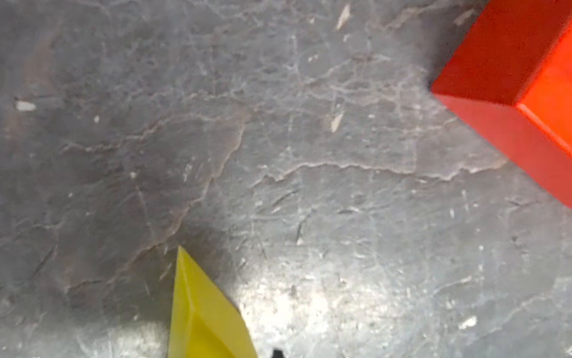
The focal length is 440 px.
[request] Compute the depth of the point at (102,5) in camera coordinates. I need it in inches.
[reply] 3.6 inches
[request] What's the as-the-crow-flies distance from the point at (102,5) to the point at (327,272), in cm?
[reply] 8.8 centimetres
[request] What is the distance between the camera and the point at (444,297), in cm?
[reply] 14.3 centimetres
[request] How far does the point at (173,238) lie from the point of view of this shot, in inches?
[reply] 4.4 inches
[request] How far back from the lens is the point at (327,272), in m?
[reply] 0.128 metres
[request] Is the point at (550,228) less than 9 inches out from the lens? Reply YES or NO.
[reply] YES
